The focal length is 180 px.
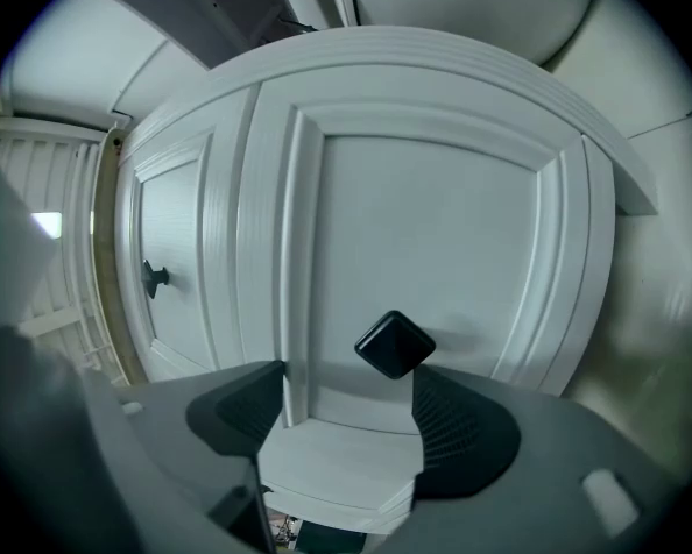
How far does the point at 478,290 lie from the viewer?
7.3cm

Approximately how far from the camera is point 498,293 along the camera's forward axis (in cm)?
7.2

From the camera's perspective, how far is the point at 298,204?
78 mm

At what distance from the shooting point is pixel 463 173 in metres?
0.065

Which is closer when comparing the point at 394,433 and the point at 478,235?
the point at 478,235

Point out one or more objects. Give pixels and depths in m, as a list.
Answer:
- drawer (437, 240): 0.073 m
- black knob (395, 343): 0.078 m

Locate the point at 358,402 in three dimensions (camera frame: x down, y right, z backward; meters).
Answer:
(0.081, 0.008, -0.100)

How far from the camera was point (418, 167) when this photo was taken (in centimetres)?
6.8

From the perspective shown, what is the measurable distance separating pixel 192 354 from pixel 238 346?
0.279 ft

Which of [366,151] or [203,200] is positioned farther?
[203,200]

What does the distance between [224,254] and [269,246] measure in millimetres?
37

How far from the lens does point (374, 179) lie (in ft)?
0.239

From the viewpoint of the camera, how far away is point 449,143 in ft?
0.205

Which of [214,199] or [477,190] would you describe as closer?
[477,190]

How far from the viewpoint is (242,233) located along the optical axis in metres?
0.087

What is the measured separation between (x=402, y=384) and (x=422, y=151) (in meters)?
0.122

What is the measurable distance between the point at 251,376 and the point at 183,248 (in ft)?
0.394

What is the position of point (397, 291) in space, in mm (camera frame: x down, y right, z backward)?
(7, 24, -81)
